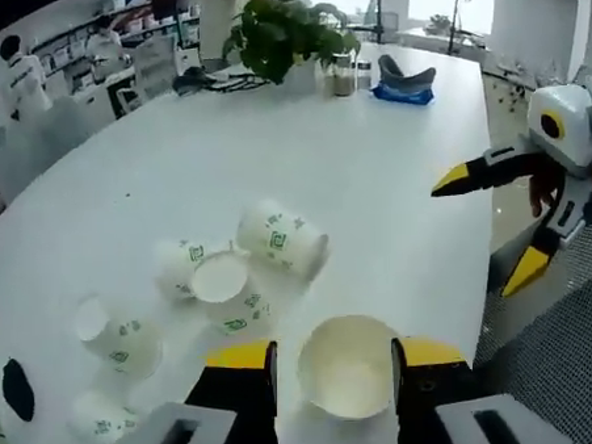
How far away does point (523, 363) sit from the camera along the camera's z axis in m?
0.190

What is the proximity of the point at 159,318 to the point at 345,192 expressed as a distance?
0.315 metres

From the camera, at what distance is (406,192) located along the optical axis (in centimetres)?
40.4

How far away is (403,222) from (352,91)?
0.555 metres

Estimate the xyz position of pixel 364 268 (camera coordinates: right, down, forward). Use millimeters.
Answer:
(78, 55, 313)

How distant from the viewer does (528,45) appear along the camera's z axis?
2782mm

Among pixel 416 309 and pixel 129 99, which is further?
pixel 129 99

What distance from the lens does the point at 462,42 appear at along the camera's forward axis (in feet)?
7.450

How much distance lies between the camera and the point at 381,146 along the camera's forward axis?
1.677ft

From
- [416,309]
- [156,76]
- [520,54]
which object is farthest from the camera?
[520,54]

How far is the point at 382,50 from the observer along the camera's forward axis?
137.1 cm

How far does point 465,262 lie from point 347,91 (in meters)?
0.624

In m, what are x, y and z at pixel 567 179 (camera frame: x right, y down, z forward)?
(0.233, -0.035, 0.151)

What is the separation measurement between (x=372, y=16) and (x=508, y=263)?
2315 millimetres

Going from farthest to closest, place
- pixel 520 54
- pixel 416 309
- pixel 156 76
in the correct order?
pixel 520 54
pixel 156 76
pixel 416 309

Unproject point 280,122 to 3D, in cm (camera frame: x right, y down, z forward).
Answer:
(-4.1, -23.4, 63.0)

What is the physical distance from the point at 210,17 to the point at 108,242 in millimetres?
1267

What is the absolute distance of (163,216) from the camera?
0.417m

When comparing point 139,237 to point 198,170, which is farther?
point 198,170

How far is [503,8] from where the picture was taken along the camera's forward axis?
2.701 metres

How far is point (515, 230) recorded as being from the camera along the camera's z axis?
130.8 cm

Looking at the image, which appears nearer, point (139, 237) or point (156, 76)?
point (139, 237)

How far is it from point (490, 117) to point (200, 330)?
3.377m
